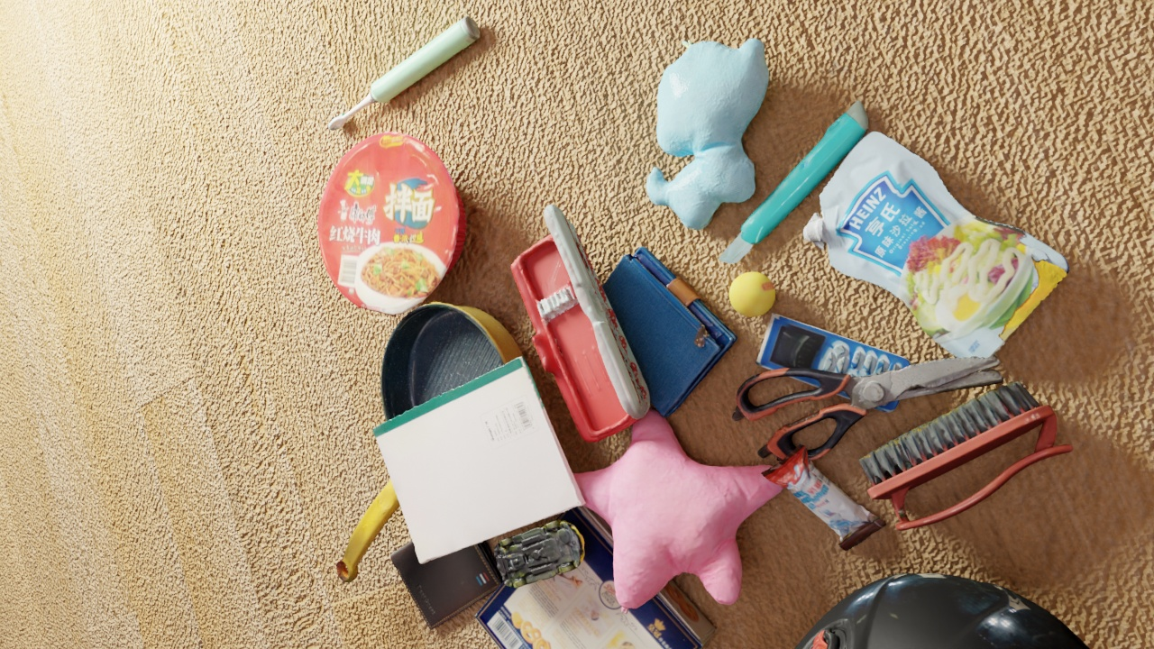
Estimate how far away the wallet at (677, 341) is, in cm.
77.9
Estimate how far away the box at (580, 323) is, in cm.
76.3
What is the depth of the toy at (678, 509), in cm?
75.2
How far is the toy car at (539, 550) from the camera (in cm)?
79.0
